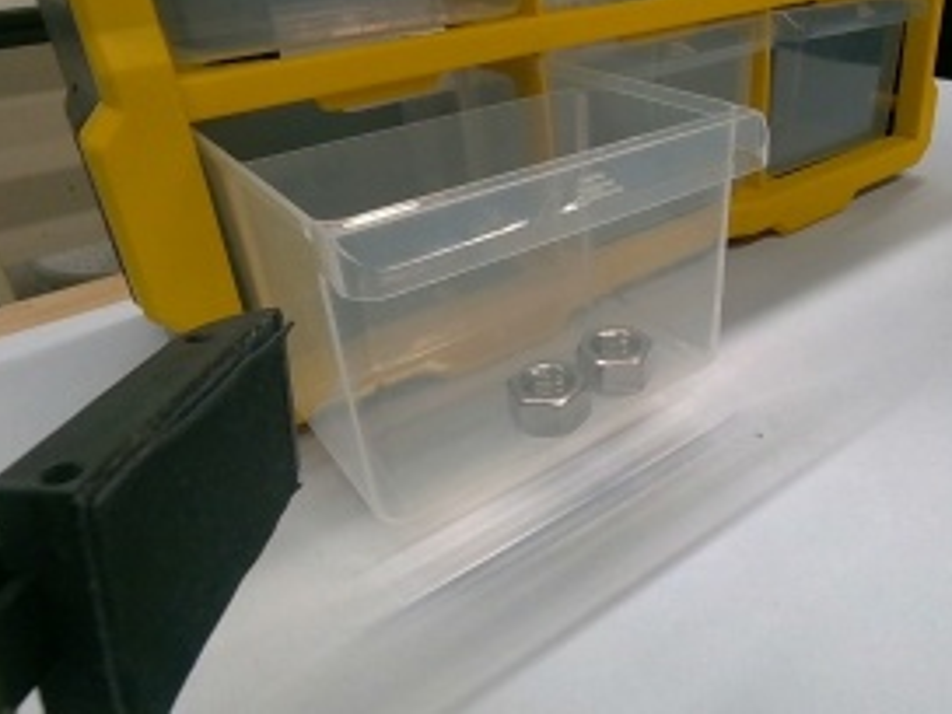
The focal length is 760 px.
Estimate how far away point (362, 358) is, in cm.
17.0
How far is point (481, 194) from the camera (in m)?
0.157
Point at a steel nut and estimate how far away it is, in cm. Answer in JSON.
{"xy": [551, 397], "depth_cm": 21.1}
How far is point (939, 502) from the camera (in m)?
0.210
